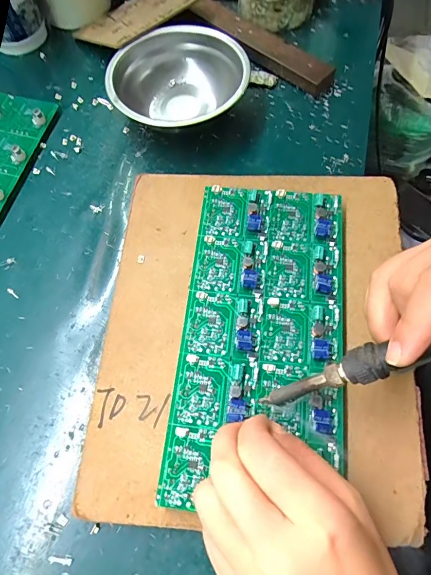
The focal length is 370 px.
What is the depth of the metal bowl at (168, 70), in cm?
35.1
